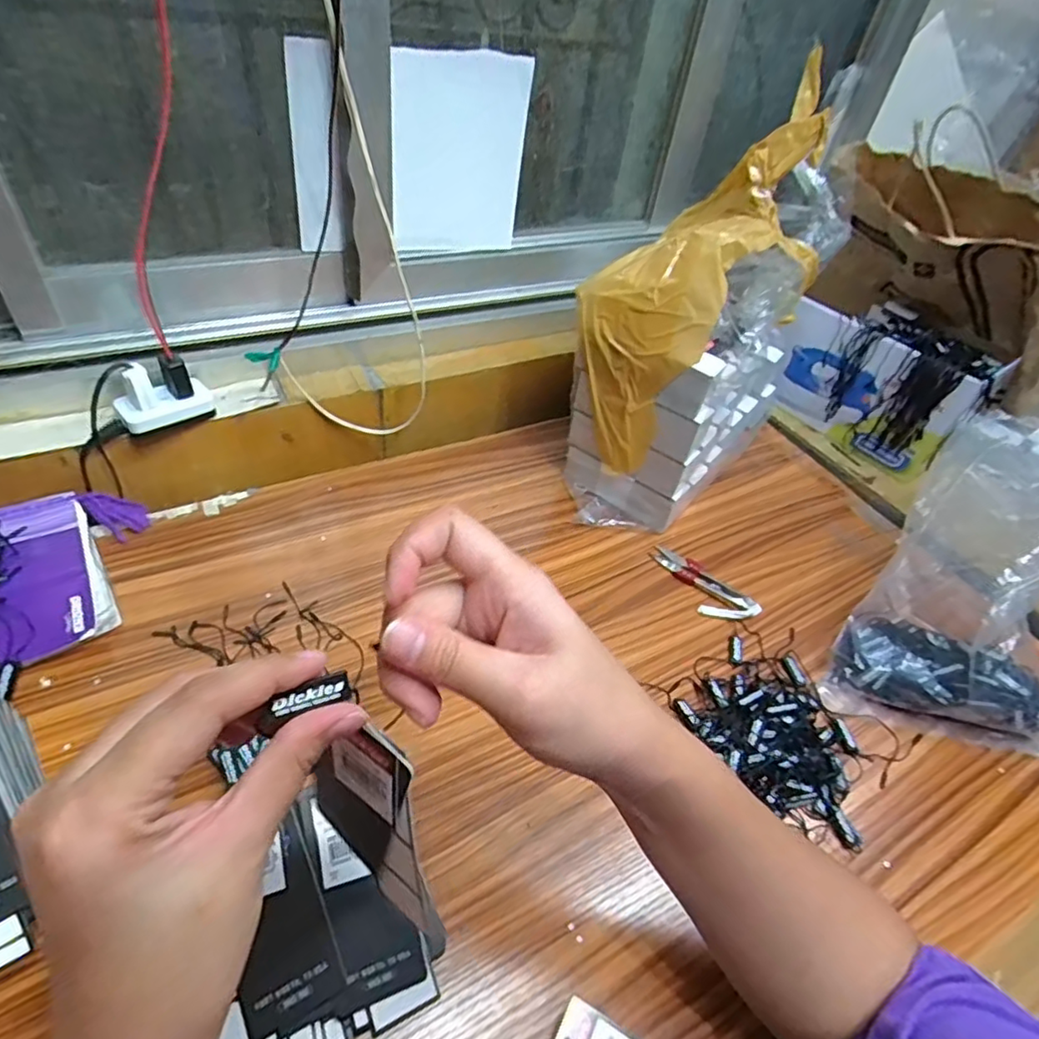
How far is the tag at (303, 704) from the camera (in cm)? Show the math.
Edge pixels: (253, 725), (350, 682)
Real size ≈ 3.4 cm
Size in the image = √((350 - 253)² + (725 - 682)²) = 106 px
Focal length ≈ 610 px
Distance from the camera = focal length · real size / size in the image = 610 · 3.4 / 106 = 19.6 cm
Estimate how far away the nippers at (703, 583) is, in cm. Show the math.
Edge pixels: (650, 553), (753, 617)
Real size ≈ 11.2 cm
Size in the image = √((753 - 650)² + (617 - 553)²) = 121 px
Distance from the camera = focal length · real size / size in the image = 610 · 11.2 / 121 = 56.5 cm
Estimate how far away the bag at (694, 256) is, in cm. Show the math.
Edge pixels: (820, 46), (616, 473)
Real size ≈ 42.4 cm
Size in the image = √((820 - 616)² + (473 - 46)²) = 473 px
Distance from the camera = focal length · real size / size in the image = 610 · 42.4 / 473 = 54.7 cm
